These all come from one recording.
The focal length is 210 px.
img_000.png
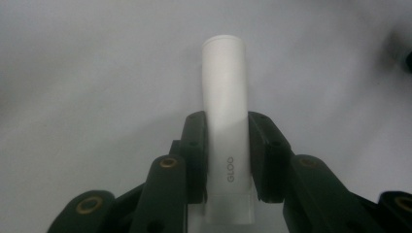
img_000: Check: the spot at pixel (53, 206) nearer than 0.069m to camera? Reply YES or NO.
NO
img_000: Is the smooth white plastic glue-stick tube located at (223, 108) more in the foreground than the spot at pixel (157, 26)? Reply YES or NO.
YES
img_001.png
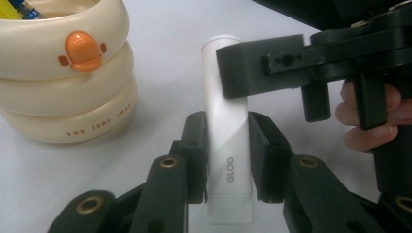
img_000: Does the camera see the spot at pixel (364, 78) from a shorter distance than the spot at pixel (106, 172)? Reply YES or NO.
NO
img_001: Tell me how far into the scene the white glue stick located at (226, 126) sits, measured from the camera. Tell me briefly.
0.086m.
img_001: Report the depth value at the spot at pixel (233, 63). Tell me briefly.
It's roughly 0.077m from the lens.
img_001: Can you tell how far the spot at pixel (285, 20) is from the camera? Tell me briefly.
About 0.406m.
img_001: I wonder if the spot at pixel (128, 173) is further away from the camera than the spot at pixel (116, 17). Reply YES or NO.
YES
